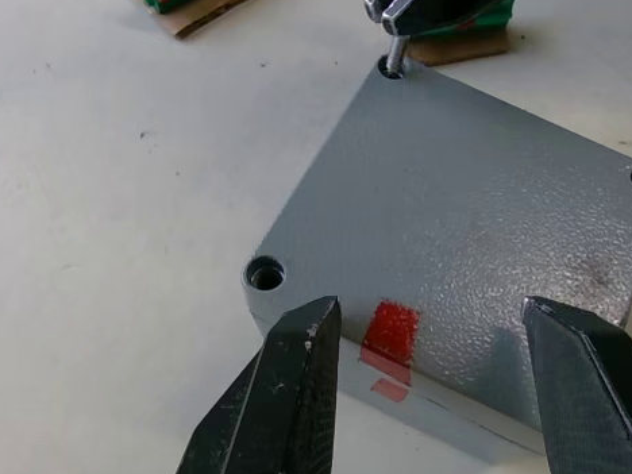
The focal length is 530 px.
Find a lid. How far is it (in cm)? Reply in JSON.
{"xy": [476, 220], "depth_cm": 11.6}
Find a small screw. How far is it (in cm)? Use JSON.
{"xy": [393, 58], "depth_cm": 12.6}
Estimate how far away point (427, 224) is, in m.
0.115
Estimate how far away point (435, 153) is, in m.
0.122
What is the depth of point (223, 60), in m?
0.195
